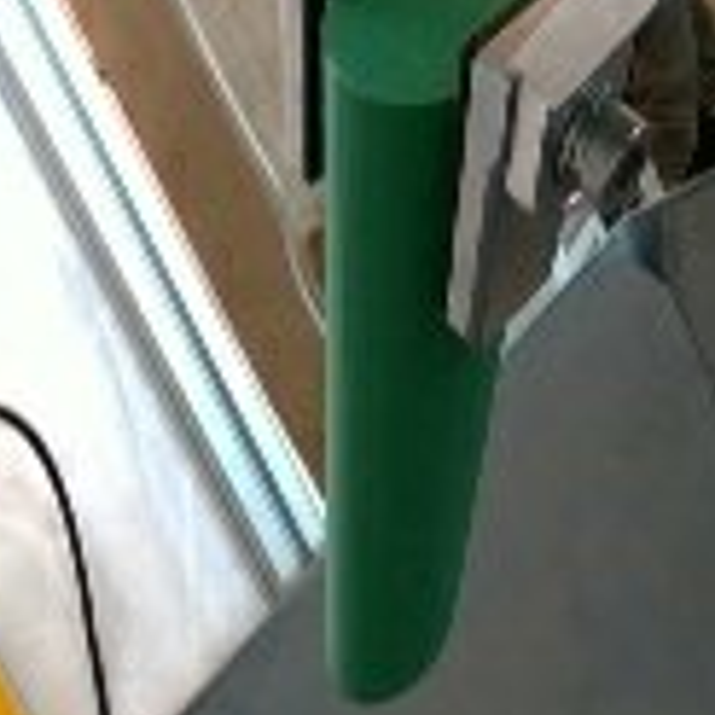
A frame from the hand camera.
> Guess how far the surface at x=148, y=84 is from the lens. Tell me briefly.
The distance from the camera to the surface at x=148, y=84 is 334.2 cm.
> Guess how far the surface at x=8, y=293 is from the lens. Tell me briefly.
The distance from the camera to the surface at x=8, y=293 is 50.8 cm.
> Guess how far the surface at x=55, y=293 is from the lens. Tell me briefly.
The distance from the camera to the surface at x=55, y=293 is 51.7 cm.
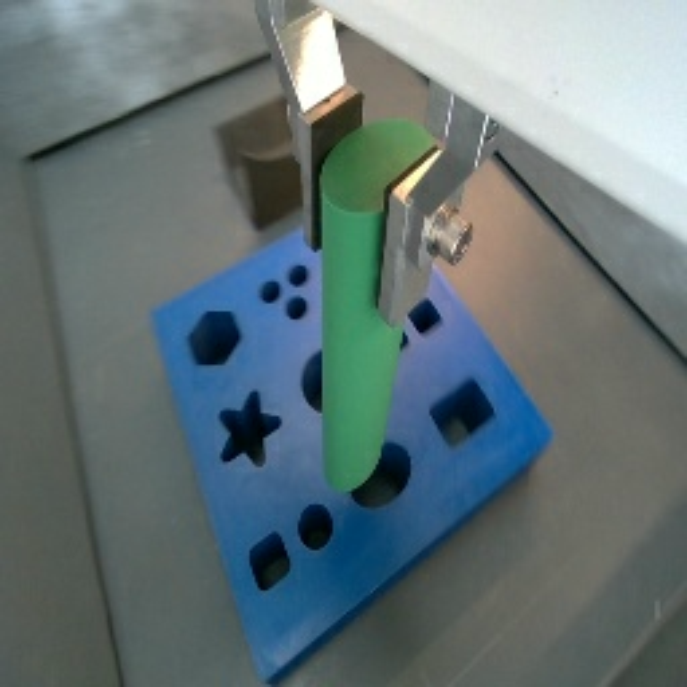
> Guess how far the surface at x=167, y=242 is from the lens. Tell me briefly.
The distance from the camera to the surface at x=167, y=242 is 44.8 cm.
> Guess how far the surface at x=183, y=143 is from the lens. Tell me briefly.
The distance from the camera to the surface at x=183, y=143 is 51.9 cm.
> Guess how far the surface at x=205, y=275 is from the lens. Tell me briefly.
The distance from the camera to the surface at x=205, y=275 is 42.9 cm.
